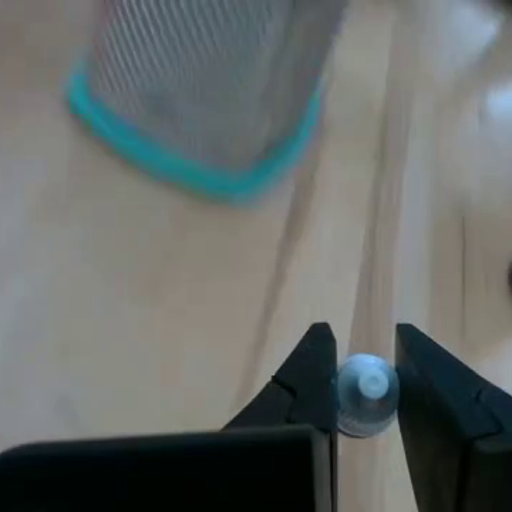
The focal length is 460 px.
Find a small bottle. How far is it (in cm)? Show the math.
Location: (366, 379)
Edge pixels: (367, 354), (367, 435)
Apparent span = 435 - 354 = 81 px
True span ~ 1.6 cm
Depth = focal length * true span / apparent span = 460 * 1.6 / 81 = 9.1 cm
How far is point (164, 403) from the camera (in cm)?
18.5
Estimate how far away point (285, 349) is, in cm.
22.0
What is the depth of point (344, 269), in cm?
26.0
